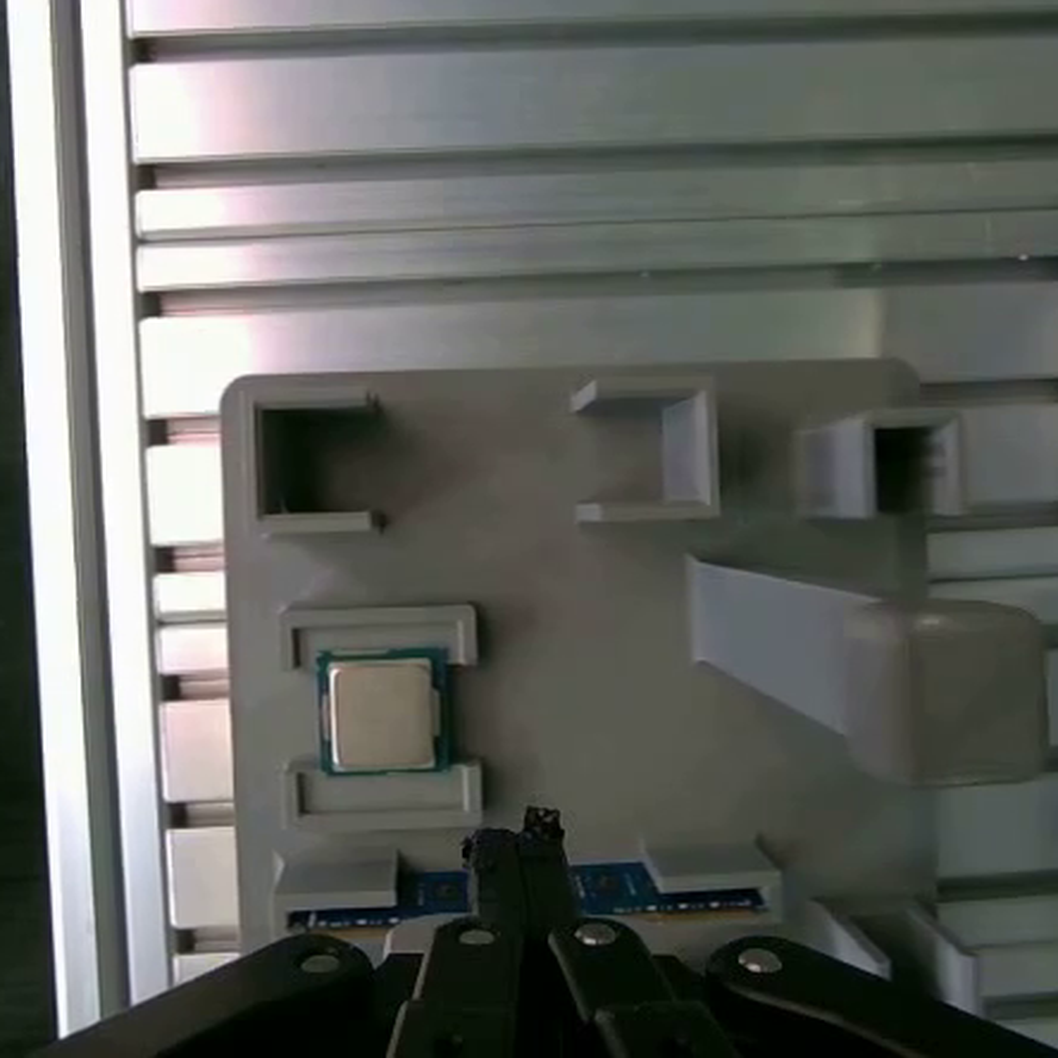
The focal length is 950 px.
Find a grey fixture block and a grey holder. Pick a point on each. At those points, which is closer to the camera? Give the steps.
Grey fixture block: pixel (894, 461), depth ~ 28.0 cm
Grey holder: pixel (930, 687), depth ~ 15.3 cm
Depths: 15.3 < 28.0
Closer to the camera: grey holder
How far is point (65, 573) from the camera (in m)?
0.29
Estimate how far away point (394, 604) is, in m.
0.29
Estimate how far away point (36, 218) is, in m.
0.29
